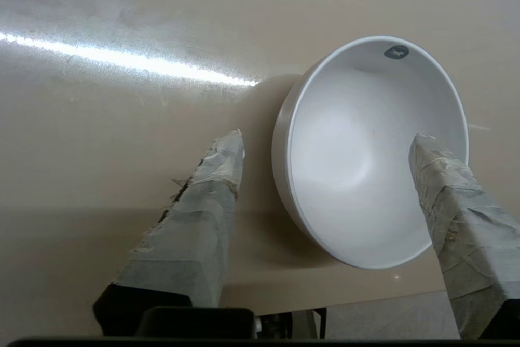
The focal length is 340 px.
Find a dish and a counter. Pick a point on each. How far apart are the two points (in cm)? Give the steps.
Dish: at (351, 155), depth: about 21.8 cm
Counter: at (97, 129), depth: about 16.2 cm
Gap in the image plane: about 13.2 cm
Depth gap = 21.8 - 16.2 = 5.6 cm
Distance = sqrt(gap in the image plane^2 + depth gap^2) = sqrt(13.2^2 + 5.6^2) = 14.3 cm
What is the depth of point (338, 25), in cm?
22.6
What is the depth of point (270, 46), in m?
0.203
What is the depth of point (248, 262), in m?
0.202
